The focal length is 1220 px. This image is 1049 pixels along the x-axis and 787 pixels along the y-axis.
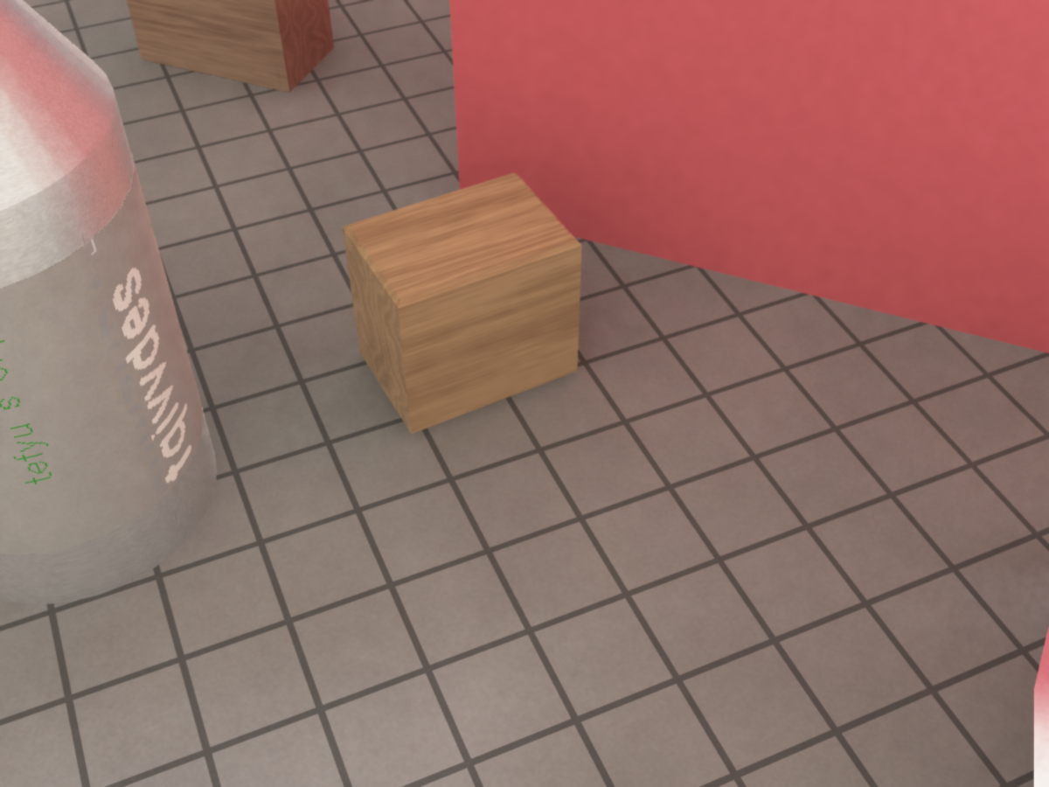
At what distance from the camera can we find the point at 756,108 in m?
0.255

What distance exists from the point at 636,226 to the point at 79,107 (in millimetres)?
143

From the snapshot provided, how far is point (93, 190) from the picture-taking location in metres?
0.179

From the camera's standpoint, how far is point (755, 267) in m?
0.282

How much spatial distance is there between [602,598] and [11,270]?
0.114m

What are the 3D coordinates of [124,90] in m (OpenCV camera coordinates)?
(-0.113, -0.086, 0.345)

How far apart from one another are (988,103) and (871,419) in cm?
6.6

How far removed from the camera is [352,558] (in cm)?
22.9

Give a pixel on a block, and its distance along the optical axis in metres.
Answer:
[465, 299], 0.233 metres

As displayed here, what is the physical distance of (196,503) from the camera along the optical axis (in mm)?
232

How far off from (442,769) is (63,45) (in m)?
0.127

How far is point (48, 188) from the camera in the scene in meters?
0.171

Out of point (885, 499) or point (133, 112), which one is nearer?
point (885, 499)

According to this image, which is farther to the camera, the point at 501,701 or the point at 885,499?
the point at 885,499

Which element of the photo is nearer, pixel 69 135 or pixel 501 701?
pixel 69 135

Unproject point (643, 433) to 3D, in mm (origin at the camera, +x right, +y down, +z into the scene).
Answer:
(25, 8, 251)

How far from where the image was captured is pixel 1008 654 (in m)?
0.214

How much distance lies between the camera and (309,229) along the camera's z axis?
30.0 centimetres
